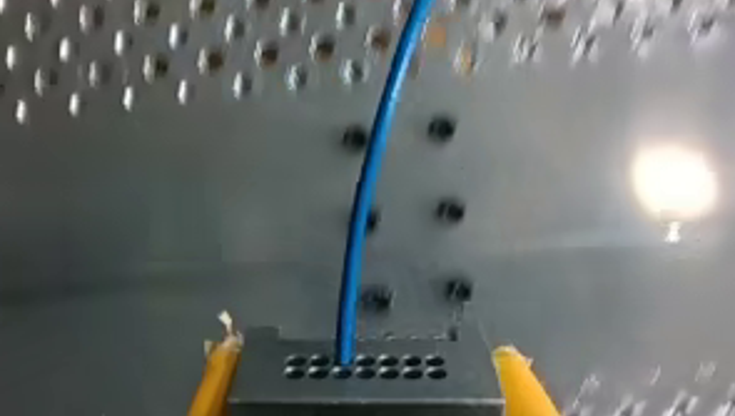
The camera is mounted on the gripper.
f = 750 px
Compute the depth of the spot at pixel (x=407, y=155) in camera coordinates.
27.0 centimeters
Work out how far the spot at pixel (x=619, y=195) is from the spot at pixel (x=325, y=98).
11.0 centimeters
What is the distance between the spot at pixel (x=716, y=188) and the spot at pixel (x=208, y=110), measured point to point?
18.1 centimeters
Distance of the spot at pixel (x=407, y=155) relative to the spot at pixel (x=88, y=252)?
12.2 centimeters
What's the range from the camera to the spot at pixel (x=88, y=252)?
27.5 centimeters
